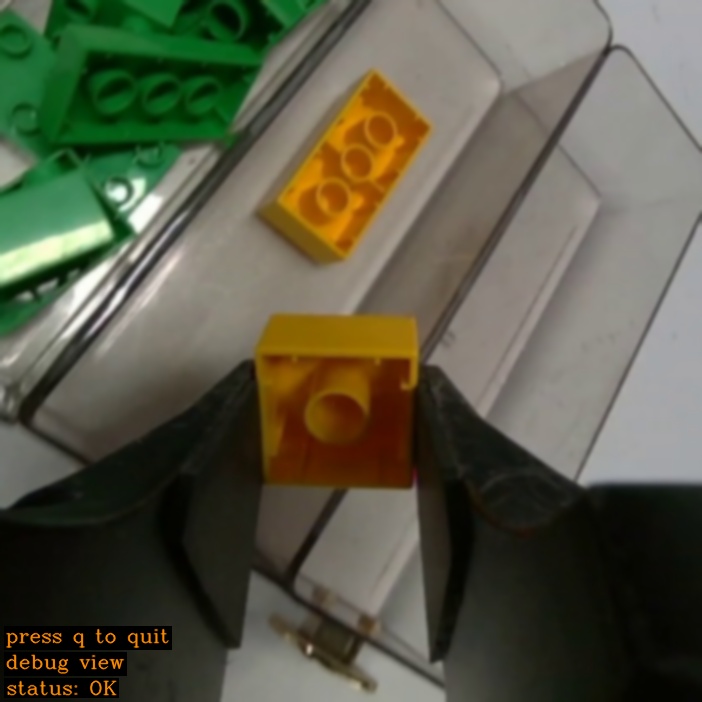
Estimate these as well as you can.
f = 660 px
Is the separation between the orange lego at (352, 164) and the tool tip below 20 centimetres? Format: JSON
{"answer": true}
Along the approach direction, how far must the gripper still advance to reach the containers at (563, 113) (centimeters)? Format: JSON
{"answer_cm": 11.8}
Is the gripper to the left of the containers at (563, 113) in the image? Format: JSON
{"answer": true}
